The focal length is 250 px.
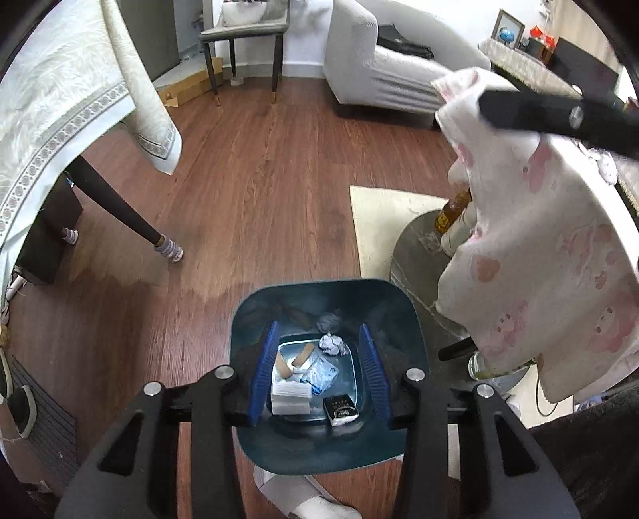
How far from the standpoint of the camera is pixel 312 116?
97.5cm

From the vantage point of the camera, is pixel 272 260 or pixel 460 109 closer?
pixel 460 109

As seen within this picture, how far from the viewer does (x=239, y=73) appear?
1.181 metres

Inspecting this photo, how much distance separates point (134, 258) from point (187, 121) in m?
0.778

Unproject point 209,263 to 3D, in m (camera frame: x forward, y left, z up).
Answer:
(0.596, 0.280, 0.003)

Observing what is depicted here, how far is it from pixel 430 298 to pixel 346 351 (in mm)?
211

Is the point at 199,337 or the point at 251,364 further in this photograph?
the point at 199,337

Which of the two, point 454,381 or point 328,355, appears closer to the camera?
point 454,381

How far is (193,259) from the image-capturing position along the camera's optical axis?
1.955 feet

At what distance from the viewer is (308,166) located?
798 mm

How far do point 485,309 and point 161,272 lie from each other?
695mm

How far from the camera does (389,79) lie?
0.757 m

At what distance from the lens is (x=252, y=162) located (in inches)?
31.01

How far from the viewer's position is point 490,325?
0.692 feet

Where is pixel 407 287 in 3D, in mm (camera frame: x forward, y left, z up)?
(467, -180, -46)

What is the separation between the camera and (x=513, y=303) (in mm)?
178

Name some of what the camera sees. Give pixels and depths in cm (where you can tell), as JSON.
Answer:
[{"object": "dark teal trash bin", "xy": [255, 319], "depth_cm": 32.2}, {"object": "blue wrapper", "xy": [321, 374], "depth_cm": 47.7}, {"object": "pink-patterned sleeve", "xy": [538, 256]}, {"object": "white folded packet", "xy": [291, 391], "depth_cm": 41.9}, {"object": "round grey side table", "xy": [419, 256], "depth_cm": 50.5}, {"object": "black carton", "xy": [340, 410], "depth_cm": 41.0}]

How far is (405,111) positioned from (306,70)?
2.553 feet
